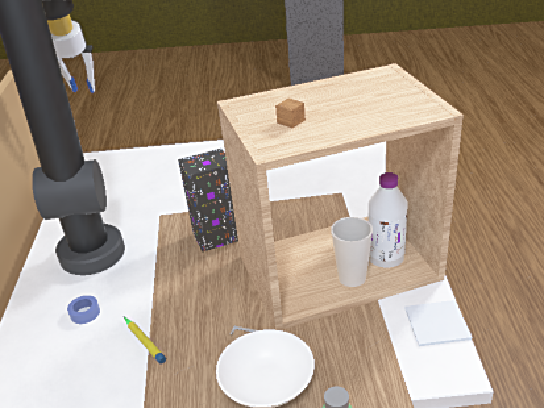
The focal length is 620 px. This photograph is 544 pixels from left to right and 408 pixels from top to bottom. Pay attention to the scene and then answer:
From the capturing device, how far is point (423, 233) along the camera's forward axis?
1059 millimetres

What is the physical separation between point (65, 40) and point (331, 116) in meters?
0.609

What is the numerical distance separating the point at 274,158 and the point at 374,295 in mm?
335

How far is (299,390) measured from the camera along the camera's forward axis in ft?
2.832

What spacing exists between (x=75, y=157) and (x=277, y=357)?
47.8cm

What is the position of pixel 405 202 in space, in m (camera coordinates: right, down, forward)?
(0.221, -0.003, 1.019)

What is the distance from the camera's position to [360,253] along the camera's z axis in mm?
990

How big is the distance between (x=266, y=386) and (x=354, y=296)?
8.75 inches

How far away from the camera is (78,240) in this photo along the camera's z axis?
1.129m

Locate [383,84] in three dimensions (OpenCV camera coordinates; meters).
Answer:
(0.176, -0.186, 0.976)

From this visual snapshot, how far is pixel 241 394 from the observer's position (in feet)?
2.899

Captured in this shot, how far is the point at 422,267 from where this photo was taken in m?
1.064

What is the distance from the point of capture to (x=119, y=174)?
1435 mm

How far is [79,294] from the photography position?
110.7cm

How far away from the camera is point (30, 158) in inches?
56.41

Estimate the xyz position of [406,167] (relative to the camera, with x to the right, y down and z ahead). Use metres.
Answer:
(0.232, -0.062, 1.063)
